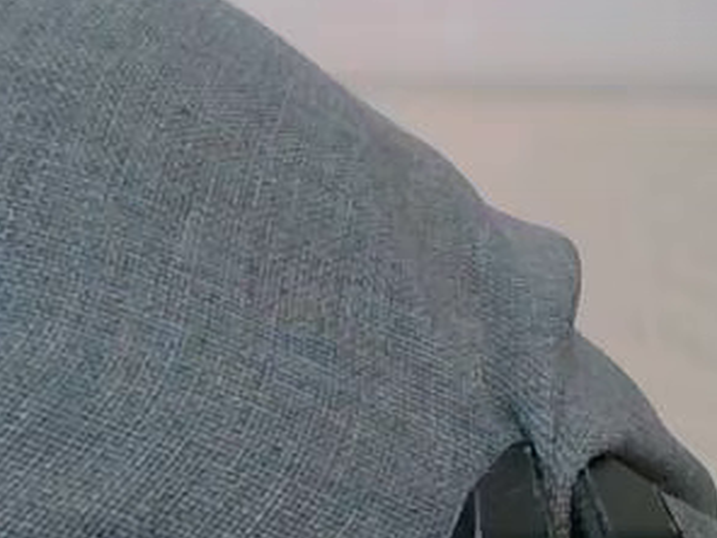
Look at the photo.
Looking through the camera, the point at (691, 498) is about 123 millimeters away.
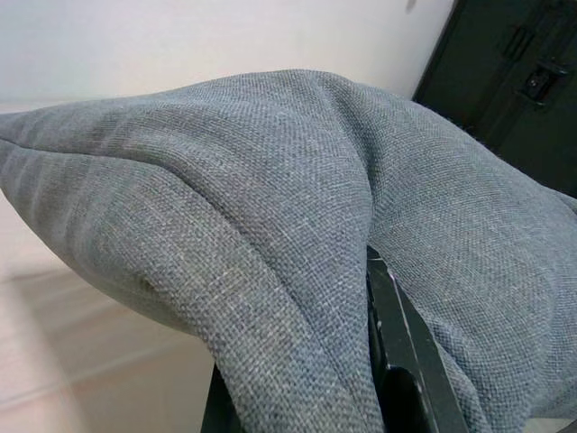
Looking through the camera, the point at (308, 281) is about 64 millimeters away.
